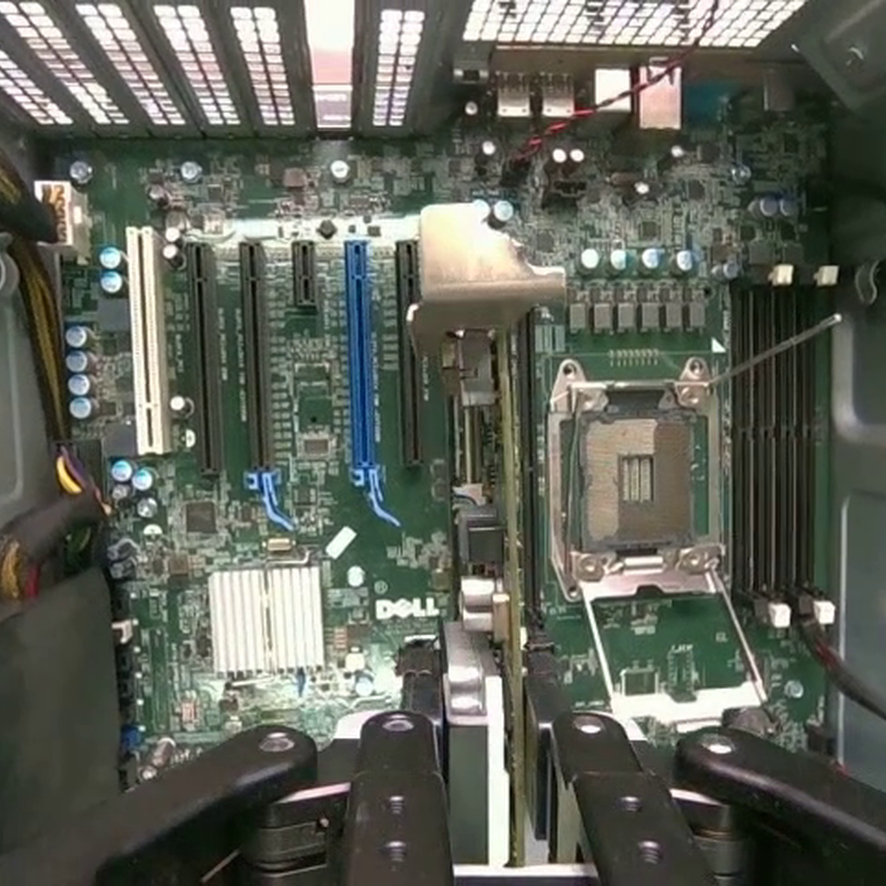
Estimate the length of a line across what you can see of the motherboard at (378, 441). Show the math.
Real span ≈ 26.5 cm
Opposite edges: (100, 456), (743, 423)
Apparent span = √((743 - 100)² + (456 - 423)²) = 644 px
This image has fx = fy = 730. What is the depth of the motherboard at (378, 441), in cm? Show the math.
Distance = focal length · real span / apparent span = 730 · 26.5 / 644 = 30.0 cm
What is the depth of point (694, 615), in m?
0.32
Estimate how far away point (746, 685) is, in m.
0.28
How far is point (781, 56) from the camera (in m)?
0.27
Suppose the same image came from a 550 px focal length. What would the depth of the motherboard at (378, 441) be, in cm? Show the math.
Distance = focal length · real span / apparent span = 550 · 26.5 / 644 = 22.6 cm
